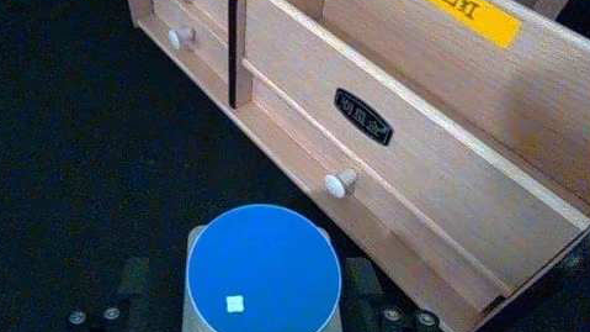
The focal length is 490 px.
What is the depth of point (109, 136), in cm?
28.1
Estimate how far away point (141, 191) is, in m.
0.256
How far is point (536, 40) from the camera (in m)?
0.181
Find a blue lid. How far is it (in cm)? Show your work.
Location: (261, 268)
Edges: (187, 278), (340, 278)
Apparent span = 340 − 187 = 153 px
Physical span ≈ 5.3 cm
Depth = focal length × physical span ÷ apparent span = 490 × 5.3 ÷ 153 = 17.0 cm
